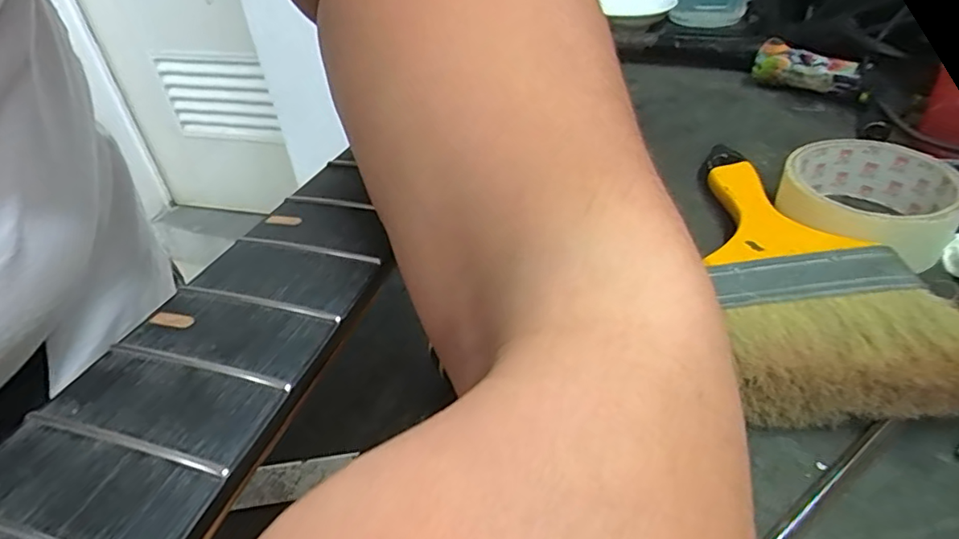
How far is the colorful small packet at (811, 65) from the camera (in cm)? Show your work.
Opposite edges: (754, 58), (860, 77)
True size ≈ 8.9 cm
Apparent size = sqrt((860 - 754)^2 + (77 - 58)^2) = 108 px
Focal length ≈ 560 px
Depth = focal length * true size / apparent size = 560 * 8.9 / 108 = 46.1 cm
